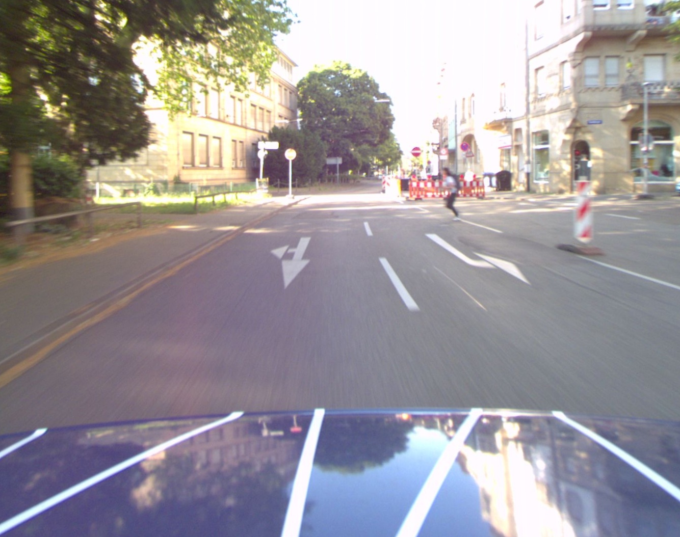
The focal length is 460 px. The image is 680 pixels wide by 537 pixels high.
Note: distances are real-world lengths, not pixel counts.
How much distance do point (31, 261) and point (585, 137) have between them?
85.1ft

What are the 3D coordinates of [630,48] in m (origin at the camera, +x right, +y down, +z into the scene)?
(15.02, -11.33, 22.90)

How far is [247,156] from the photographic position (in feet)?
144

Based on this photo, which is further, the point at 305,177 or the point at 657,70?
the point at 305,177

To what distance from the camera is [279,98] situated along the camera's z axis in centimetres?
5319

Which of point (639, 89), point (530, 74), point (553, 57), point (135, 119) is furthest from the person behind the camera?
point (530, 74)

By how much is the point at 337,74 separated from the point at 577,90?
41.1m

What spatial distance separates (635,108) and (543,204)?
709 centimetres

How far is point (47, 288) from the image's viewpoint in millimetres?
6412

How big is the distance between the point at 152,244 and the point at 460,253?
670cm

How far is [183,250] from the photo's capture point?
31.9 feet

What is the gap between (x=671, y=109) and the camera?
23.7 metres

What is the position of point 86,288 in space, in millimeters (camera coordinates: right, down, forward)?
(-3595, 264, 6582)

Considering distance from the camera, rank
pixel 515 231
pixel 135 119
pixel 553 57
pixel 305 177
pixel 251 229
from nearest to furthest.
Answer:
pixel 135 119, pixel 515 231, pixel 251 229, pixel 553 57, pixel 305 177

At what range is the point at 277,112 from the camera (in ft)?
172

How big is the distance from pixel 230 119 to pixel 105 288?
35692 mm

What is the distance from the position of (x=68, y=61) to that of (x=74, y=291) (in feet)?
13.7

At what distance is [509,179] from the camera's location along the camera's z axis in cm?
3156

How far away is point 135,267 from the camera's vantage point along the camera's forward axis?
795cm

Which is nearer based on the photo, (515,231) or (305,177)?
(515,231)

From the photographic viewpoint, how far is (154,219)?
15.3 metres

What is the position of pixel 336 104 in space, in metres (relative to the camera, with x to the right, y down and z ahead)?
(-0.54, -20.50, 55.70)

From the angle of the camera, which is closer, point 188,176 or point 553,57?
point 553,57
